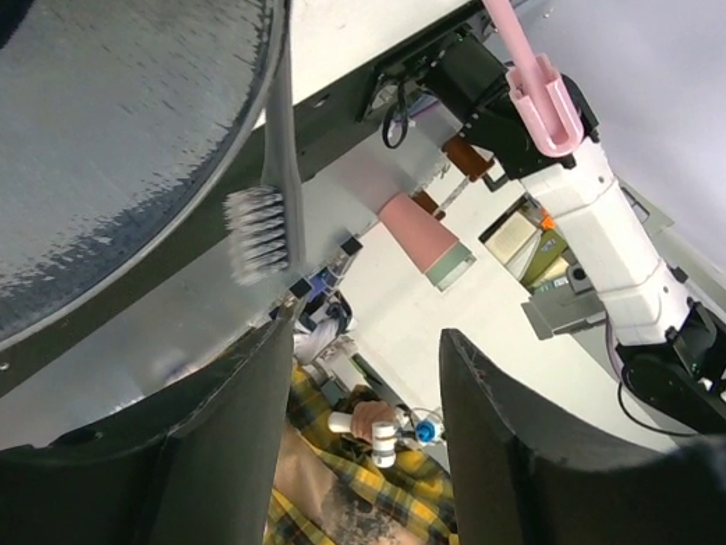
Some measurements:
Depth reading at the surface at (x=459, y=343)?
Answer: The z-distance from the camera to the surface at (x=459, y=343) is 0.122 m.
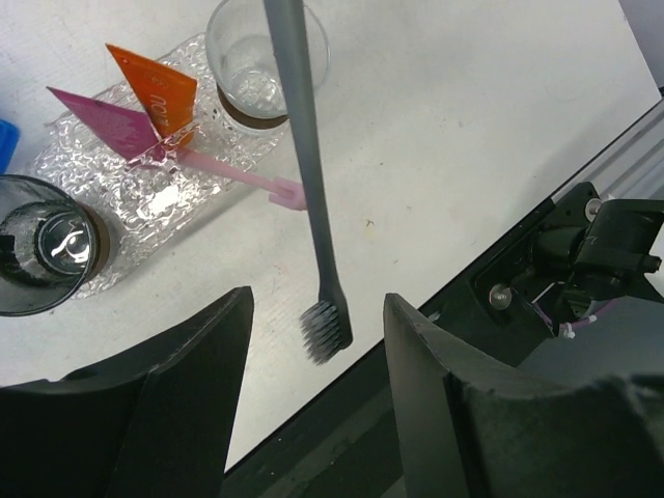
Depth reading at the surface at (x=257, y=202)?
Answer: The z-distance from the camera to the surface at (x=257, y=202) is 0.380 m.
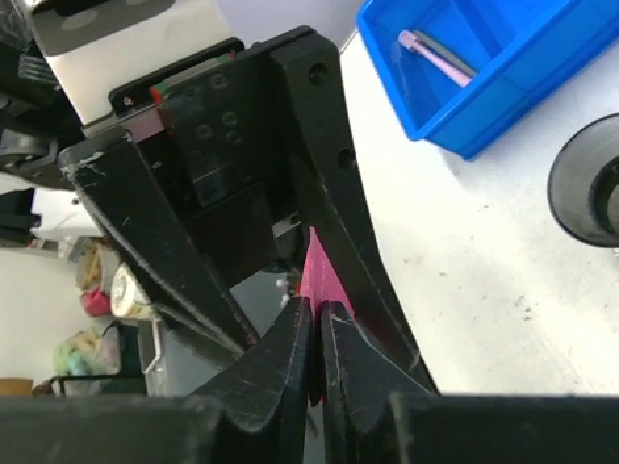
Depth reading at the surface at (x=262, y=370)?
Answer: The z-distance from the camera to the surface at (x=262, y=370) is 0.090 m.
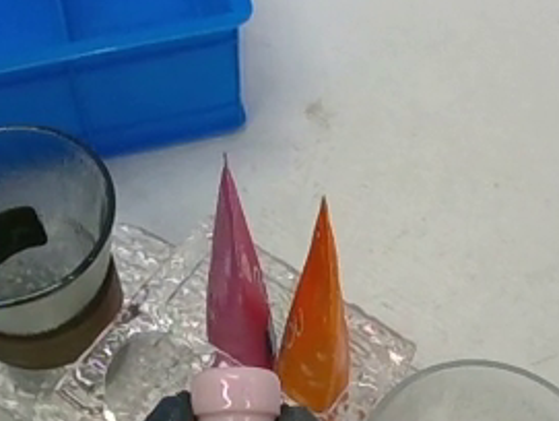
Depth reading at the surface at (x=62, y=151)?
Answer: The z-distance from the camera to the surface at (x=62, y=151) is 0.325 m.
